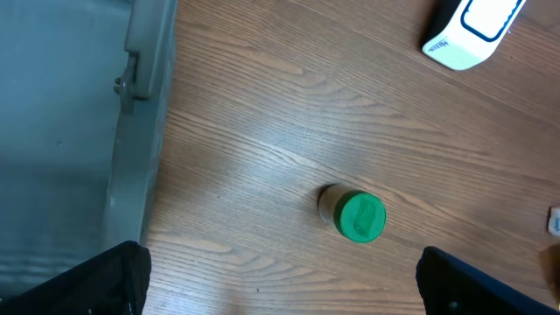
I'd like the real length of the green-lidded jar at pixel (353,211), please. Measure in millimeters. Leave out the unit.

97

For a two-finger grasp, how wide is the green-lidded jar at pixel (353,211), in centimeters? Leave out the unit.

6.0

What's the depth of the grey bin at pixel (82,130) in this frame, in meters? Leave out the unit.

0.359

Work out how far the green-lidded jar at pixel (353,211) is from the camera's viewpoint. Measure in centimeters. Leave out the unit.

36.1

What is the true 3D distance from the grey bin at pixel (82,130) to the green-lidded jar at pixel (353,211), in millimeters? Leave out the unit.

359

